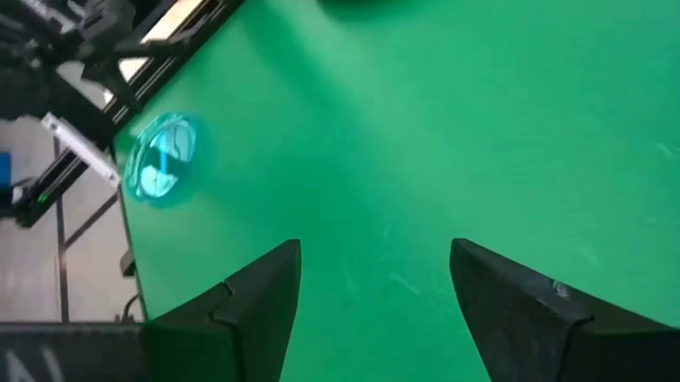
Estimate how far from the lens the surface at (401, 209) is. Give it in meters.
0.342 m, roughly.

Between the surface at (245, 322) and the surface at (633, 65), which is further from where the shot was taken?
The surface at (633, 65) is the more distant one.

Taking the surface at (570, 313) as the reference, how far behind it is the surface at (27, 312) in depth? Give it in meters.
2.240 m more distance.

Along the viewing direction, how far away is the surface at (258, 273)? Give it in meters.
0.079 m or so.

how about the surface at (158, 249), is it farther than 0.9 m from the camera
no

How much distance lies between the surface at (570, 313) and the surface at (158, 249), point to point? Give it in meters.
About 0.528 m apart.

